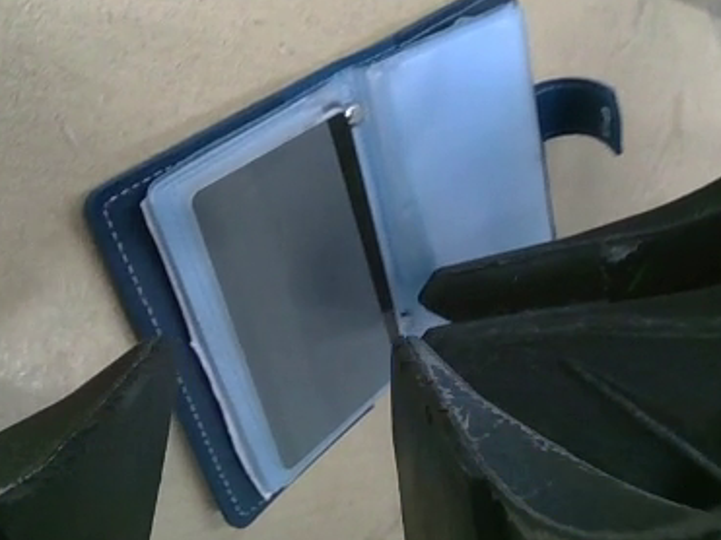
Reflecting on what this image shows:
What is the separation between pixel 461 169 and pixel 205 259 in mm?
92

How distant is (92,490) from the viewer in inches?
3.61

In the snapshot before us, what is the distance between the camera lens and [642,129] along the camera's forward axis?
33.3 cm

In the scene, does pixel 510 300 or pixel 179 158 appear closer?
pixel 179 158

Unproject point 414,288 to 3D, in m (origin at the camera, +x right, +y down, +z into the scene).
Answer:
(0.016, 0.005, 0.232)

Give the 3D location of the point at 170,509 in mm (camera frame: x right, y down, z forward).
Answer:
(-50, 63, 199)

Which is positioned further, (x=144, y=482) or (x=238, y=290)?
(x=238, y=290)

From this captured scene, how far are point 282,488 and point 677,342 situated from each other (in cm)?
11.2

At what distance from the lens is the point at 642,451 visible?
18.5cm

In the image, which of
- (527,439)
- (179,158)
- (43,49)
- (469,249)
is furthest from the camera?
(469,249)

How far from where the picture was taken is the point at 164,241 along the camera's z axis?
0.552ft

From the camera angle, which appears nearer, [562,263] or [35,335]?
[35,335]

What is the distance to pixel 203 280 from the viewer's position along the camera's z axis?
0.178 meters

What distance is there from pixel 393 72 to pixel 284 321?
7.4 cm

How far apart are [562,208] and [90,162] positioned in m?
0.198

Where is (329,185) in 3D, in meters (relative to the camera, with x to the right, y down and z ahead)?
(-0.008, -0.022, 0.199)

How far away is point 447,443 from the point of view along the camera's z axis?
92 millimetres

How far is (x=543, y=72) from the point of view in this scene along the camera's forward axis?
0.897 feet

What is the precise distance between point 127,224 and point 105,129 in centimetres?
2.2

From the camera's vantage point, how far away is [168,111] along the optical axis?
173 mm

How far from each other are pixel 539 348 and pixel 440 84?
8.4 cm

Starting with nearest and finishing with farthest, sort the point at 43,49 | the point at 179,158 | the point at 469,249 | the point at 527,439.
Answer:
the point at 527,439
the point at 43,49
the point at 179,158
the point at 469,249

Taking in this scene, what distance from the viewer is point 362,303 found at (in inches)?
8.61
